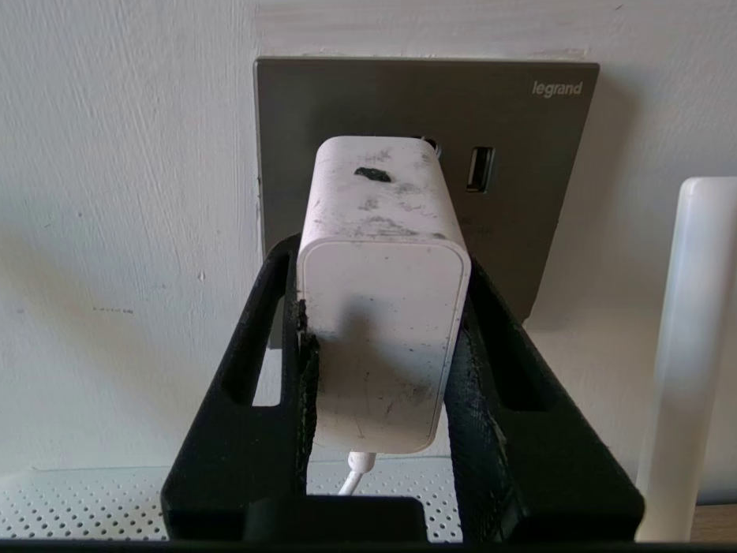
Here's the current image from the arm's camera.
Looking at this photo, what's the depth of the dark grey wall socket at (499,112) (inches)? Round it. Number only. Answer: 5
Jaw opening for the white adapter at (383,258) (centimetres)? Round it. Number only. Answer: 3
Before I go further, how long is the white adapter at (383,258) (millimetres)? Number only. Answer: 72
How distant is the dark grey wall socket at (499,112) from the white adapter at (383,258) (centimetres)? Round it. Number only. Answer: 7
